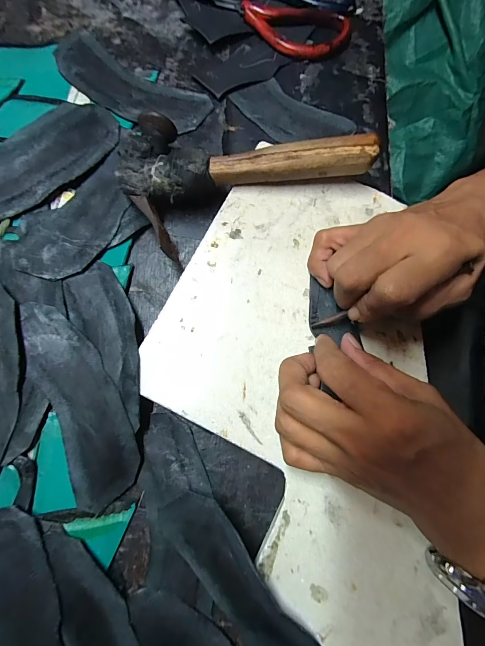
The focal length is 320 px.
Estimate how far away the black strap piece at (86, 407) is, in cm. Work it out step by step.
Opposite edges: (30, 302), (107, 507)
True span ≈ 15.6 cm
Span in pixels = √((107 − 30)² + (507 − 302)²) = 219 px
Distance from the camera = focal length × true span / span in pixels = 320 × 15.6 / 219 = 22.8 cm
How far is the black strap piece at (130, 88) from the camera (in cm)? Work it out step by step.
Opposite edges: (56, 49), (200, 125)
True span ≈ 14.8 cm
Span in pixels = √((200 − 56)² + (125 − 49)²) = 163 px
Distance from the camera = focal length × true span / span in pixels = 320 × 14.8 / 163 = 29.1 cm
